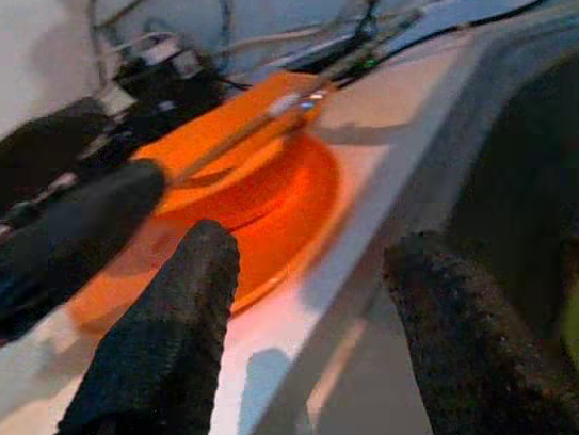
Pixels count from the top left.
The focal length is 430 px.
Between the surface at (564,262) and the surface at (332,336), the greater distance from the camera belongs to the surface at (564,262).
The surface at (548,17) and the surface at (336,151) sit about 226mm from each other.
Going straight from the surface at (327,408) to the surface at (332,336) covers 36mm.
